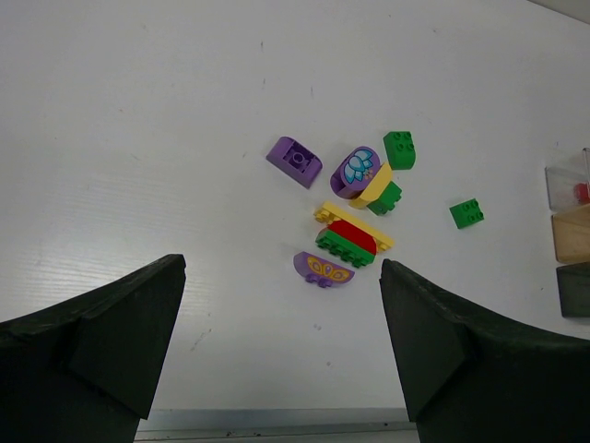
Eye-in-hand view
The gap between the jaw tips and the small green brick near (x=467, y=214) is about 16.1 inches.
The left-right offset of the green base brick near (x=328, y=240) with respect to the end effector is 1.6 inches right.
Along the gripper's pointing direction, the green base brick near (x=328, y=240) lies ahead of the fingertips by 6.2 inches.
